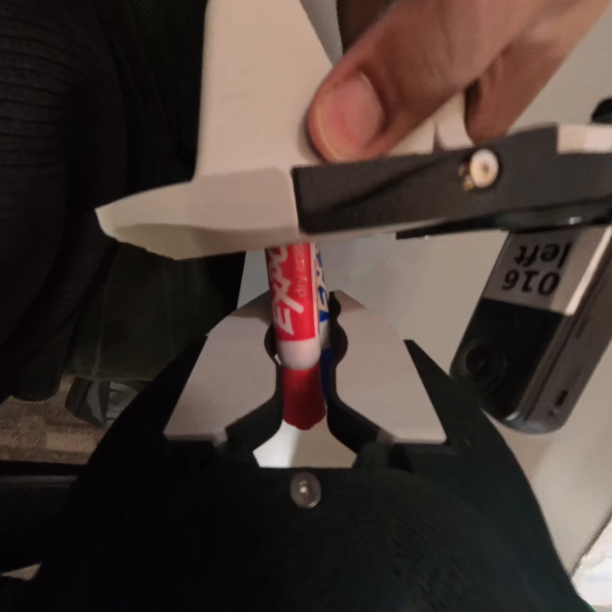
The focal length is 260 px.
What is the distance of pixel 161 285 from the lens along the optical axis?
24.3 cm

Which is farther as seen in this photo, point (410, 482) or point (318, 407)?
point (318, 407)

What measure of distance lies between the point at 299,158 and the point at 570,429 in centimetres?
41.8

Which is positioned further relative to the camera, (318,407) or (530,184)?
(318,407)

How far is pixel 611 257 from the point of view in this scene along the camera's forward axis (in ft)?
0.29

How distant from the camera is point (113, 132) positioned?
177 millimetres

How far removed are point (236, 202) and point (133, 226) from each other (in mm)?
29

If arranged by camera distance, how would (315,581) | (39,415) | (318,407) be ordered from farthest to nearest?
(39,415)
(318,407)
(315,581)

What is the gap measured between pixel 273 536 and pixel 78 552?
0.110 ft

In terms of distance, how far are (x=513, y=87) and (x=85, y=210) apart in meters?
0.24

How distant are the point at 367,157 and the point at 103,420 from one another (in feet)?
3.49

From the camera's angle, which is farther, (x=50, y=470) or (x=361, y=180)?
(x=50, y=470)

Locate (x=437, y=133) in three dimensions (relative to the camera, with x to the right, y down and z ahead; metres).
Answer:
(0.035, -0.046, 0.070)

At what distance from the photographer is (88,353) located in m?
0.25

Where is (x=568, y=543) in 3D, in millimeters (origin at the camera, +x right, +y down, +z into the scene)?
(361, 326, 357)

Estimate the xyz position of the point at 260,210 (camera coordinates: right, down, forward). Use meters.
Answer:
(-0.010, -0.022, 0.060)

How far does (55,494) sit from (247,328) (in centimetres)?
20.4

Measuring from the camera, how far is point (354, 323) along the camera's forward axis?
0.341ft

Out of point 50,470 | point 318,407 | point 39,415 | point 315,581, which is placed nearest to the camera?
point 315,581

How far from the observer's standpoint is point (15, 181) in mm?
143

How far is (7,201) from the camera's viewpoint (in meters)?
0.15

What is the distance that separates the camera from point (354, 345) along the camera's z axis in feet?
0.30

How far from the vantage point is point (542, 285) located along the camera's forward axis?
4.01 inches
